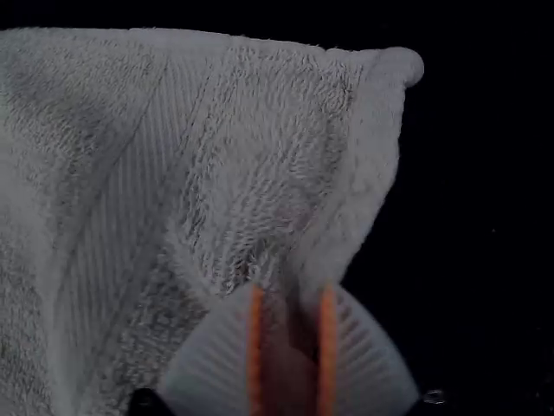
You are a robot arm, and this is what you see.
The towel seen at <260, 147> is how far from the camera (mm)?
It's 132 mm away.
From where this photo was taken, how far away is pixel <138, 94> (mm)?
About 142 mm.
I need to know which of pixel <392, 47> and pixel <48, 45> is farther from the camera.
Pixel <48, 45>, it's more distant.
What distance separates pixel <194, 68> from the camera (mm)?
It's 141 mm away.
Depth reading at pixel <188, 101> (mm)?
That's 139 mm.
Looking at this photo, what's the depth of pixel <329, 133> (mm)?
Pixel <329, 133> sits about 130 mm away.
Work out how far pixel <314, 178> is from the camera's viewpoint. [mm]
Close to 129 mm.
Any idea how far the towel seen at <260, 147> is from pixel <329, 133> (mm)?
It comes to 20 mm.
